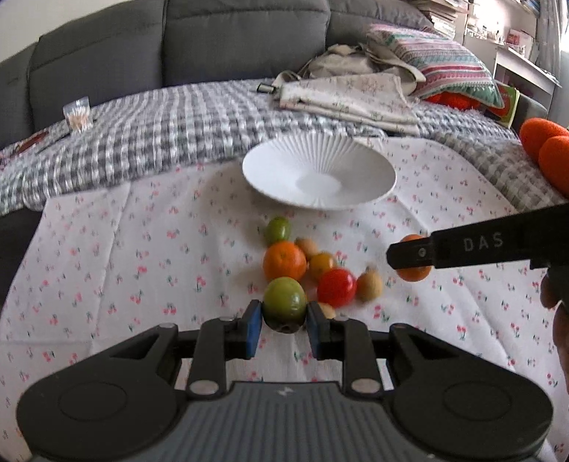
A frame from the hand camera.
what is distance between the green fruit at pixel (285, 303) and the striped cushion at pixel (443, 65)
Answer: Around 0.797 m.
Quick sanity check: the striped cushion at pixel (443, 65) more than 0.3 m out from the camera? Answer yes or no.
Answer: Yes
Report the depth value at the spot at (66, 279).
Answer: Around 0.262 m.
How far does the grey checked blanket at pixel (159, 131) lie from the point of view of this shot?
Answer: Somewhere near 0.439 m.
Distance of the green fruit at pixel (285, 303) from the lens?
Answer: 0.140 m or so.
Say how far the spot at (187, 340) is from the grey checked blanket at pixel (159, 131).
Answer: Roughly 0.454 m in a straight line.
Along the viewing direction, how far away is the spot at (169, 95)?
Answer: That's 0.680 m.
